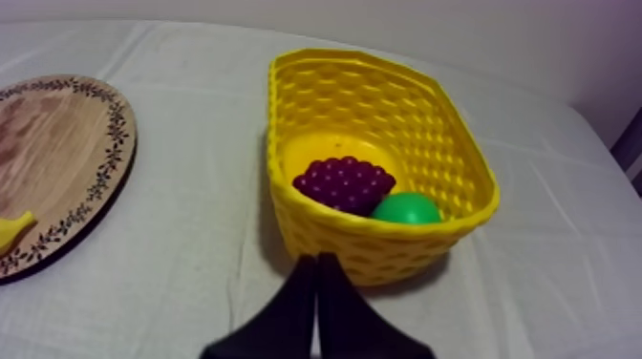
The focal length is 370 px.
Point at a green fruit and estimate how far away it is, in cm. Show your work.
Location: (408, 209)
Edge pixels: (377, 206), (439, 210)
Span in pixels = √((439 - 377)² + (210 - 206)²) = 62 px
Real span ≈ 5.2 cm
Distance = focal length · real span / span in pixels = 370 · 5.2 / 62 = 31.0 cm
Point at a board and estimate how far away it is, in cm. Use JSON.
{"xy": [58, 162], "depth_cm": 30.1}
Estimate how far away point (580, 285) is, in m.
0.348
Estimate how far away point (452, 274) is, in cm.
32.5
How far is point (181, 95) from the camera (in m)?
0.414
